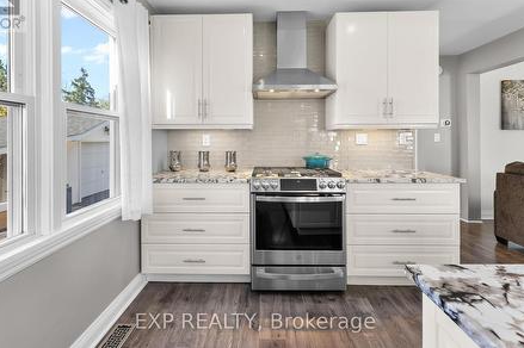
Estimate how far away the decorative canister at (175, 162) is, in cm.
324.8
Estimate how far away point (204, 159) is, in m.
3.208
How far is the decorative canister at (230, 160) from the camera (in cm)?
317.2
